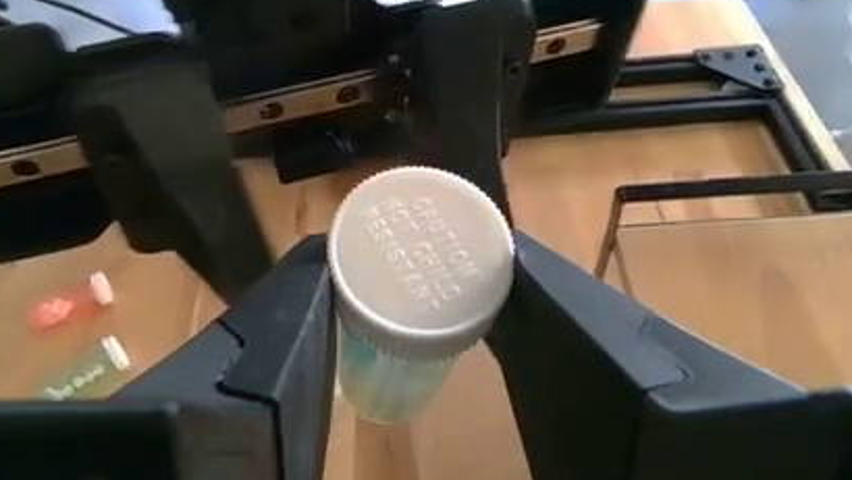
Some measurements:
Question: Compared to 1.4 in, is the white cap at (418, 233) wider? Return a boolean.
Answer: false

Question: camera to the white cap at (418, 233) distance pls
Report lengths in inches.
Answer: 3.7

